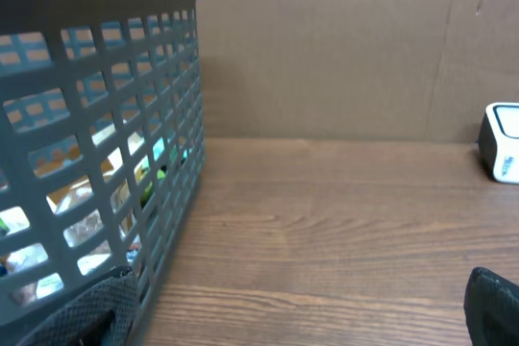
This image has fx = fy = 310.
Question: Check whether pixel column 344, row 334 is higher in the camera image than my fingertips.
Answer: No.

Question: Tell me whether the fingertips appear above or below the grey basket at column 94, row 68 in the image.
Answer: The fingertips appear below the grey basket at column 94, row 68 in the image.

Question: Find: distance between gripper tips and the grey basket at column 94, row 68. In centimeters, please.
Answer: 15.2 centimetres, roughly.

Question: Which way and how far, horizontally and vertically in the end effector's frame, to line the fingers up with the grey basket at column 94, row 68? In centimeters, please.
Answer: Move the gripper 10.5 centimetres left and 5.1 centimetres up.

